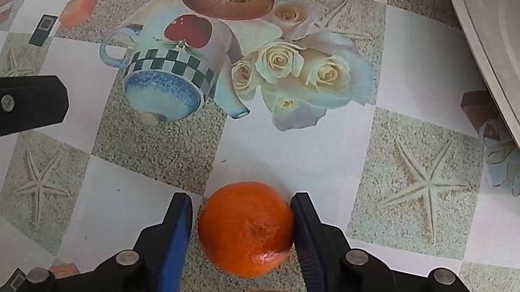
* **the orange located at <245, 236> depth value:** 0.099 m.
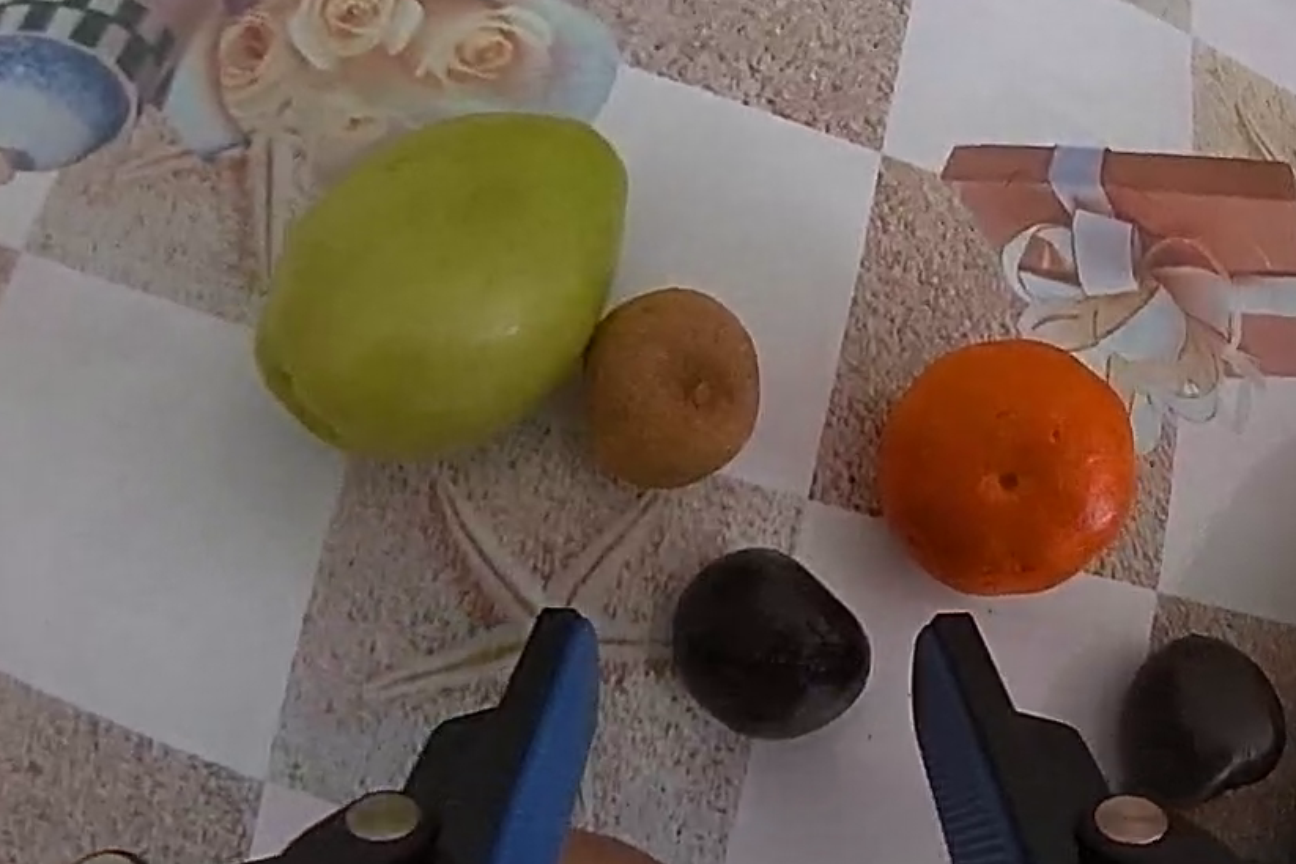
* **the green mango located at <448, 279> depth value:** 0.105 m.
